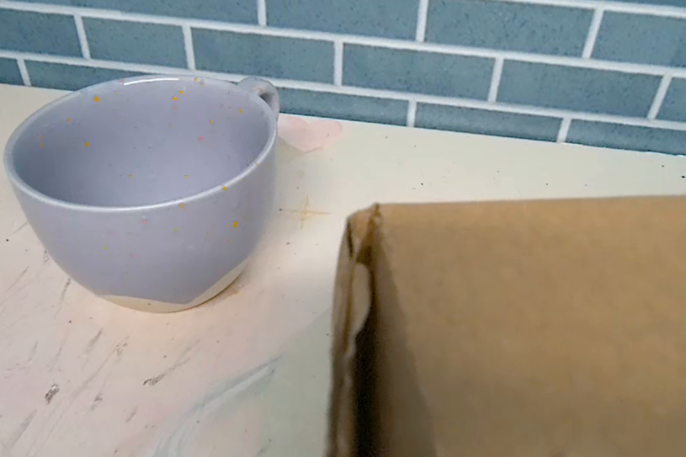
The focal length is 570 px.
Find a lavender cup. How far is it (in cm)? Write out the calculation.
Location: (140, 164)
Endpoints: (134, 307), (143, 76)
Span in pixels = sqrt((143 - 134)**2 + (307 - 76)**2) = 231 px
Real span ~ 12.2 cm
Depth = focal length * real span / span in pixels = 570 * 12.2 / 231 = 30.1 cm
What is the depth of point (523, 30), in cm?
43.2
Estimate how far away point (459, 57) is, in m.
0.451
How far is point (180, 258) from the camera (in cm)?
24.7
